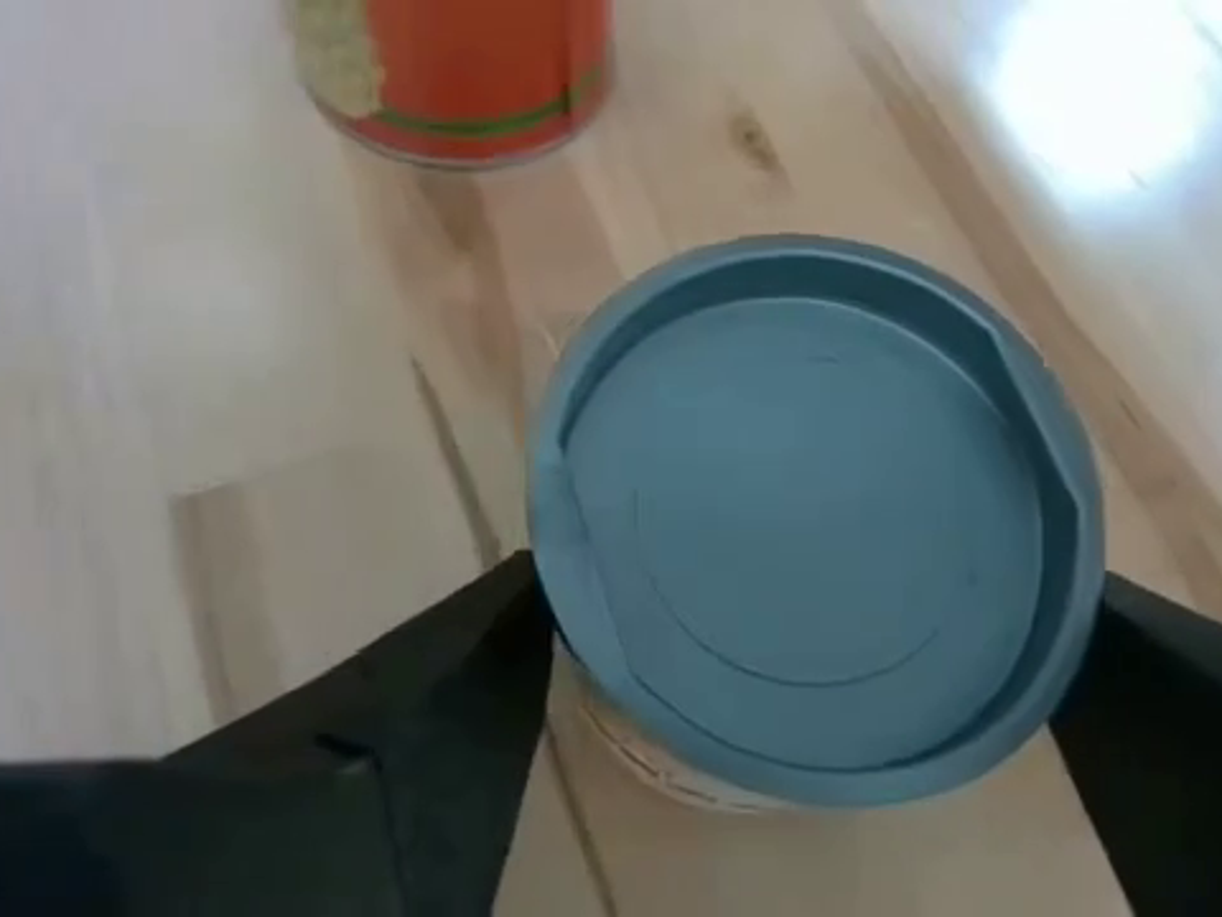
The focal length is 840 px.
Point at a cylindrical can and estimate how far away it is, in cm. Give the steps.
Pixel: (459, 80)
Edges: (306, 82), (607, 82)
Size in the image = 607 - 306 = 301 px
True size ≈ 5.9 cm
Depth = focal length * true size / size in the image = 840 * 5.9 / 301 = 16.5 cm
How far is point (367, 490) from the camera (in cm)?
14.5
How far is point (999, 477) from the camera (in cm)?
9.8
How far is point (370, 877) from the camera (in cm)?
6.0
